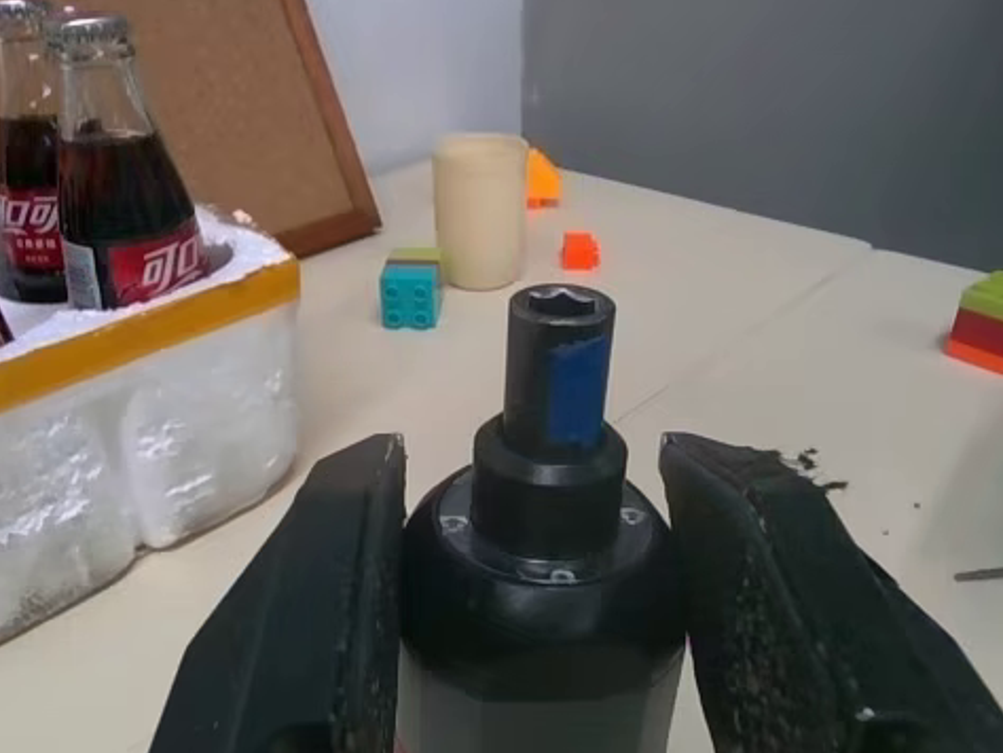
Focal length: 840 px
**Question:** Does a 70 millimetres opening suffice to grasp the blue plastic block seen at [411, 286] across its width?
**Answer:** Yes

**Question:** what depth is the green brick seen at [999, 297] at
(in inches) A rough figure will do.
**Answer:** About 17 inches from the camera.

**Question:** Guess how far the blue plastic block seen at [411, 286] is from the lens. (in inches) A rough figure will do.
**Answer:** Close to 19 inches.

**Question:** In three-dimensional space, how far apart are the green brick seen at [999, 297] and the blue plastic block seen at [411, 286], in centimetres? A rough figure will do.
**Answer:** They're about 31 centimetres apart.

